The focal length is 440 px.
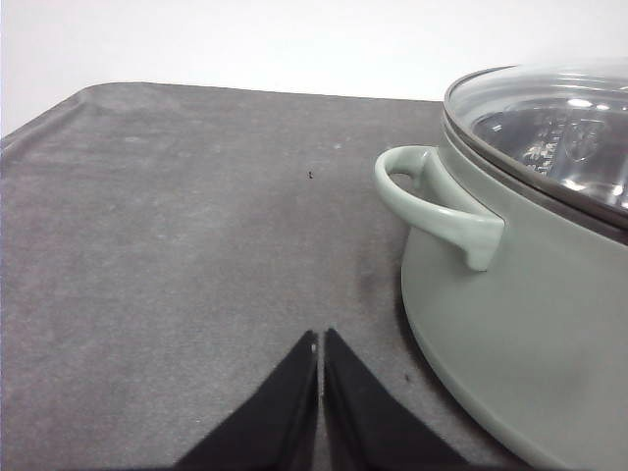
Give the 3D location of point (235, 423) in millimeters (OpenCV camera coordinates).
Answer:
(-16, 34, 80)

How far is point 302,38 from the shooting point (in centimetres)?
66.8

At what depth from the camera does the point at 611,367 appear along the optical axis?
15.5 cm

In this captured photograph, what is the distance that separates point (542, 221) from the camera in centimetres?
15.8

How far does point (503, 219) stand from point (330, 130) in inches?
17.98

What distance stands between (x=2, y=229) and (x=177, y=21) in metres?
0.425

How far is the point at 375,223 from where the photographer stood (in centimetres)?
40.8

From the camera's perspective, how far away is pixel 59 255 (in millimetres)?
345

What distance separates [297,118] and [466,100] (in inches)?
16.33

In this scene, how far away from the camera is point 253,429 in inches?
3.08

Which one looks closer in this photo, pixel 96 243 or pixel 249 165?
pixel 96 243

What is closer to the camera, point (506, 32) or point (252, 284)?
point (252, 284)

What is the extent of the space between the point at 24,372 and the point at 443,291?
0.239m

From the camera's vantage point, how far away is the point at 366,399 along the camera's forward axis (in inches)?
3.47

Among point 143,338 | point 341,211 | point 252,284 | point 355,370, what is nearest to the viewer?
point 355,370

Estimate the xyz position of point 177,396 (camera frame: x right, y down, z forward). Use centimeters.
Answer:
(-8.3, 9.0, 24.9)

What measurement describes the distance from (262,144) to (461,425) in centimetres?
40.0

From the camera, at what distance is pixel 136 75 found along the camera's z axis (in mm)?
705

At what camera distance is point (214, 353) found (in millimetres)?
274

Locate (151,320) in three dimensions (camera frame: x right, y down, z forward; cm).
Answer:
(-11.5, 5.6, 29.5)

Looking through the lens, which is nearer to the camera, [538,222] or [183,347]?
[538,222]

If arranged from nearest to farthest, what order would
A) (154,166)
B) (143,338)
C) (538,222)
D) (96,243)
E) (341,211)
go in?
1. (538,222)
2. (143,338)
3. (96,243)
4. (341,211)
5. (154,166)

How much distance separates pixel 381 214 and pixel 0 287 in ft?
1.000
